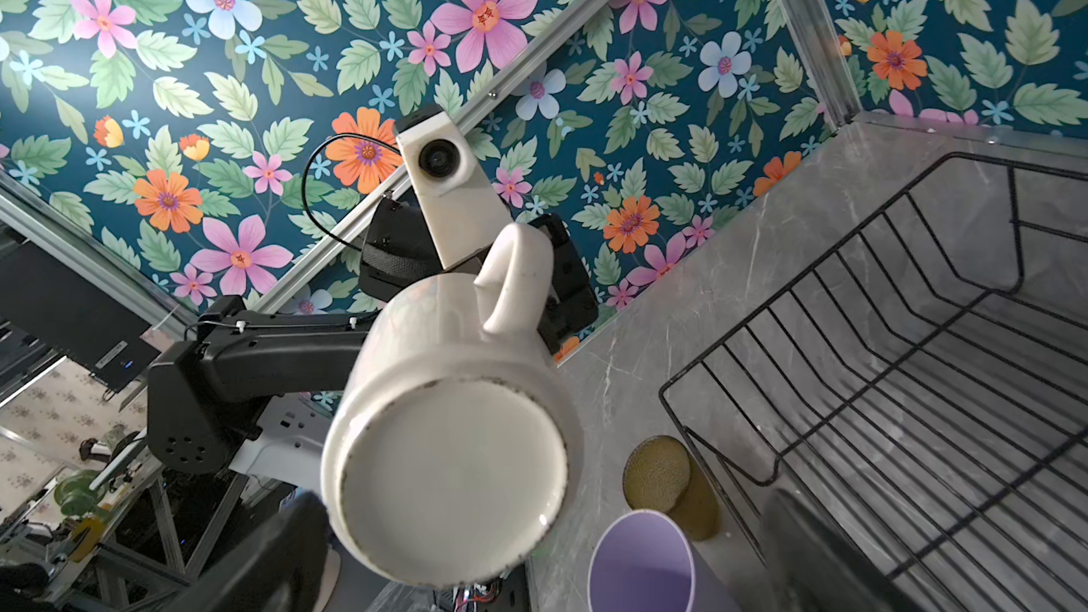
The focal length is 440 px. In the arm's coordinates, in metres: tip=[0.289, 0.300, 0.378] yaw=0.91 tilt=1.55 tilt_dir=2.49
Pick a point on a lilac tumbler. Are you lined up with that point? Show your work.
Lilac tumbler: pixel (648, 588)
Spot straight below the gripper: below the picture
Gap right in the picture ≈ -0.096 m
Gap up in the picture ≈ 0.140 m
Picture right, in the arm's axes = (cos(yaw), sin(yaw)) = (cos(0.91), sin(0.91)) = (0.614, 0.790)
Picture up, in the arm's axes = (-sin(yaw), cos(yaw)) = (-0.790, 0.614)
Move = gap right * picture right + gap up * picture up = -0.096 * (0.614, 0.790) + 0.140 * (-0.790, 0.614) = (-0.170, 0.010) m
Goal = tip + move = (0.289, 0.300) + (-0.170, 0.010) = (0.119, 0.310) m
Distance to move = sqrt((-0.170)^2 + 0.010^2) = 0.170 m
Lined up (within 0.02 m)? 0.170 >= 0.02, so no
